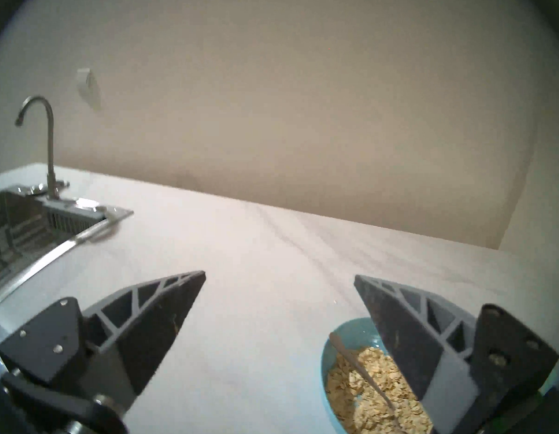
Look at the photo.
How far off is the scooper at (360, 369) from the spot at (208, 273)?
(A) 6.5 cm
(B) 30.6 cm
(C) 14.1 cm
(B) 30.6 cm
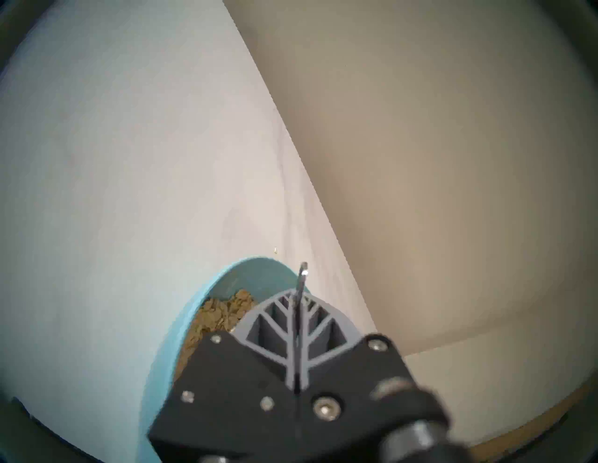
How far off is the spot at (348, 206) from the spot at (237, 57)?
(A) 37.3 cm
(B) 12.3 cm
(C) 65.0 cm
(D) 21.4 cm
(C) 65.0 cm
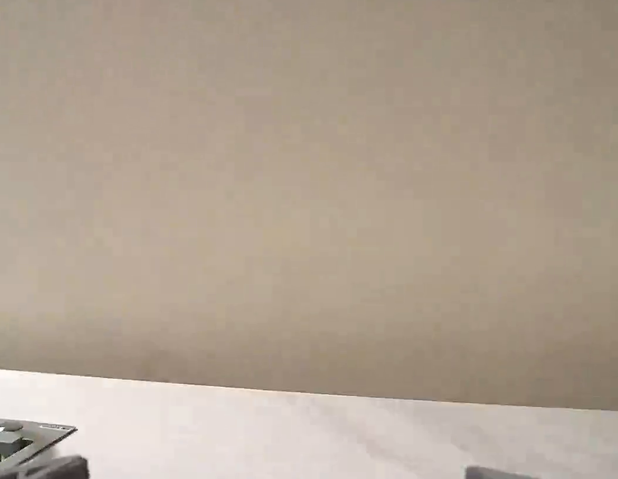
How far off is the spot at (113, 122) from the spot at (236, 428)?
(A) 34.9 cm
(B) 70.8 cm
(B) 70.8 cm
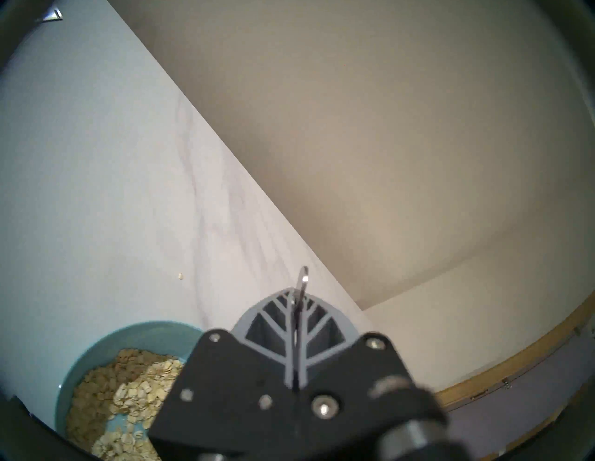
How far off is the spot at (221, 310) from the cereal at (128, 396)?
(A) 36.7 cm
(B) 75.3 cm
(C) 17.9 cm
(C) 17.9 cm
